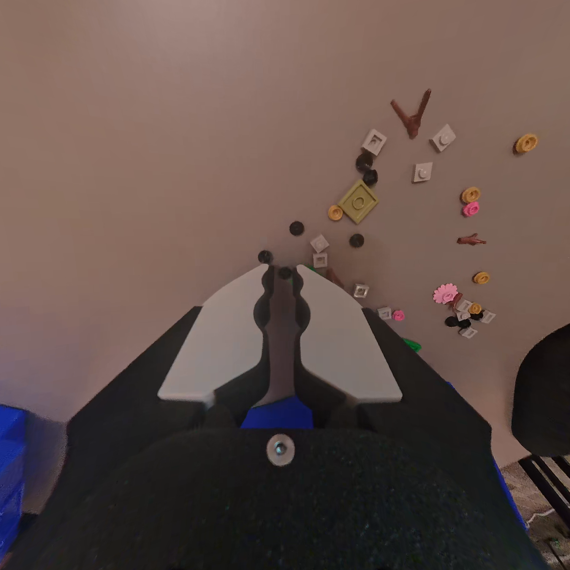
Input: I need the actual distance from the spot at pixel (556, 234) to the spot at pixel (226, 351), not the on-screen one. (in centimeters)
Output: Close to 19.7 cm.
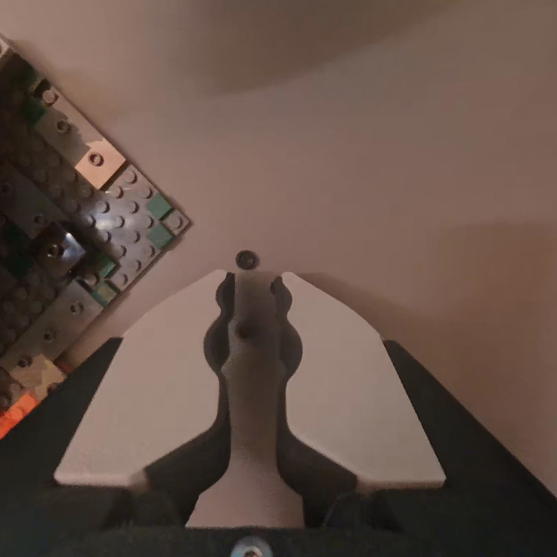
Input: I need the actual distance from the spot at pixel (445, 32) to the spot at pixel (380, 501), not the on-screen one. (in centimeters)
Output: Close to 16.5 cm.
